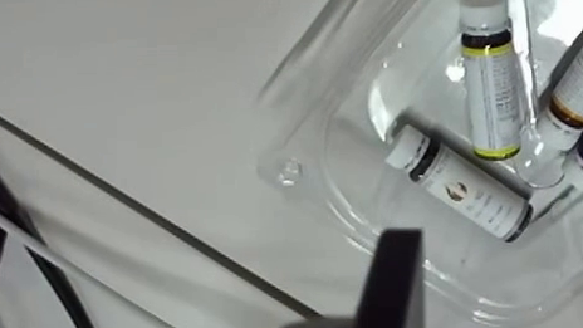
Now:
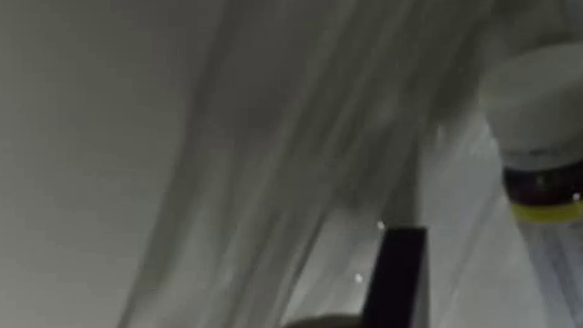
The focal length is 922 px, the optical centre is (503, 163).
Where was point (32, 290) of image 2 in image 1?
[256, 37]
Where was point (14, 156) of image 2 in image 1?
out of view
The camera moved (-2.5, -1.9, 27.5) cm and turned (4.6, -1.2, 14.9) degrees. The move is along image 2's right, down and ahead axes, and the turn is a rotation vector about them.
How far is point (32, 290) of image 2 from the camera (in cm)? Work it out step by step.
Same point in image 1: (256, 37)
Lens distortion: small
Without the rotation = (256, 37) rotated by (-4.6, 1.2, -14.9) degrees = (263, 176)
Disparity in x = 263 - 32 = 231 px
Pixels from centre = 263 - 503 = -240 px
Depth = (focal length * move right - pixels from centre * move ahead) / disparity = (922 * (-2.5) - (-240) * 27.5) / 231 = (-2305 - (-6600)) / 231 = 4295 / 231 = 18.6 cm
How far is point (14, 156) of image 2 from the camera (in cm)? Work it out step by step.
Same point in image 1: out of view, so can't triangulate
Estimated depth: about 17.3 cm
